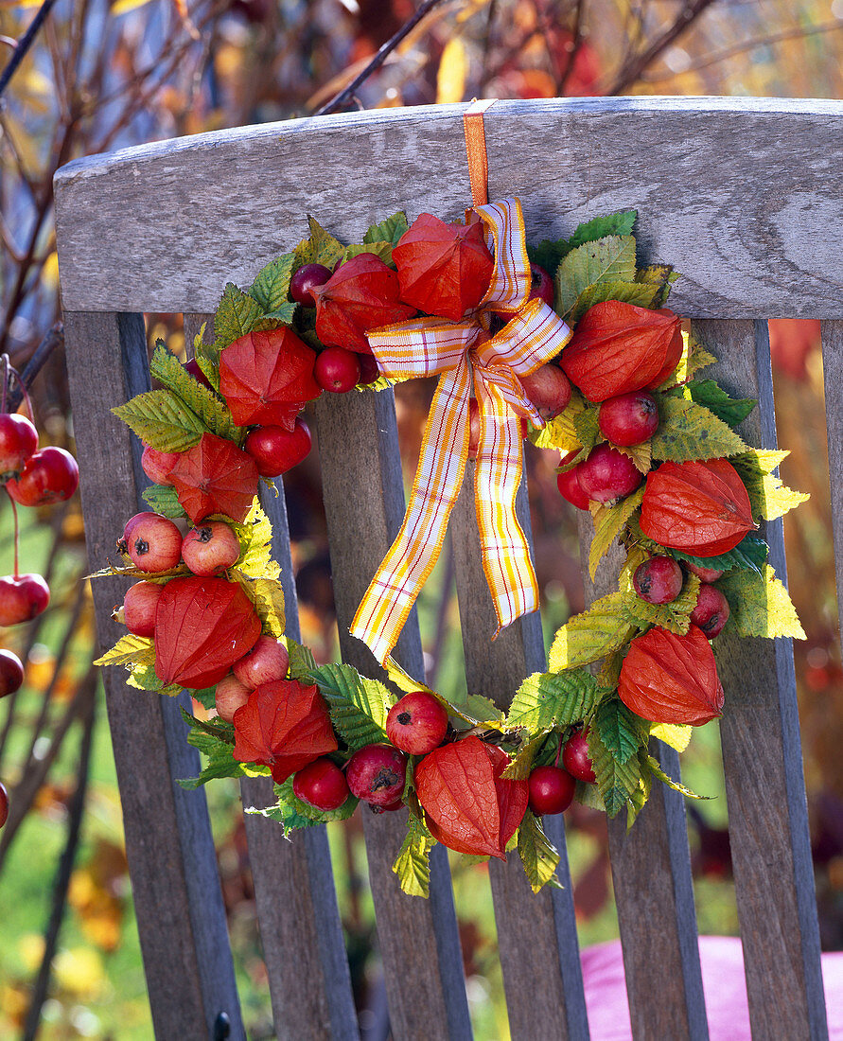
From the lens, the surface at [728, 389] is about 58.2 cm away.
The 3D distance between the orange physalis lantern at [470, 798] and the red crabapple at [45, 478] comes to 24.4 cm.
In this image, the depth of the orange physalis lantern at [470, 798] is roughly 58.1 cm.
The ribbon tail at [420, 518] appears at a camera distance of 59.6 cm.
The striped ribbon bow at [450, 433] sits 59.4 cm from the camera.
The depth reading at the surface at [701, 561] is 57.0 cm.
